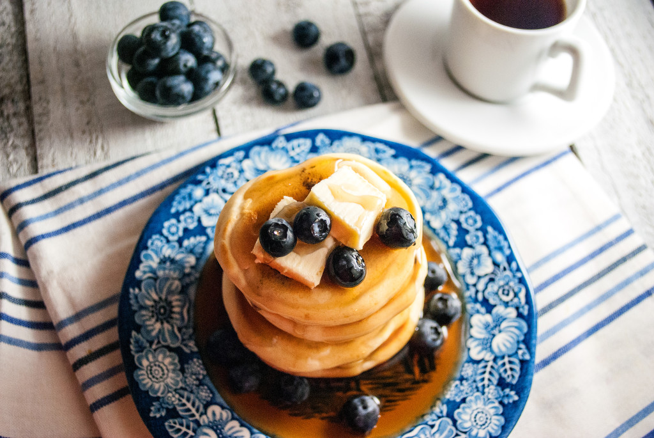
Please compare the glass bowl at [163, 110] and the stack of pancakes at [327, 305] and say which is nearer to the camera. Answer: Depth-wise, of the glass bowl at [163, 110] and the stack of pancakes at [327, 305], the nearer is the stack of pancakes.
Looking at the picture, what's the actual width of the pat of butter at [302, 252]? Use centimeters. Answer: The real-world width of the pat of butter at [302, 252] is close to 3.5 cm.
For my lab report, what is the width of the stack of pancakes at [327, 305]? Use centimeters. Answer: The real-world width of the stack of pancakes at [327, 305] is close to 10.7 cm.
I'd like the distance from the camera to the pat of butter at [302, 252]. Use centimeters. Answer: The distance from the camera to the pat of butter at [302, 252] is 31.9 cm.
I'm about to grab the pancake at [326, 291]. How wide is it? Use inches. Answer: The pancake at [326, 291] is roughly 3.7 in across.
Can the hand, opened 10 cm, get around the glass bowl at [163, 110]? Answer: yes
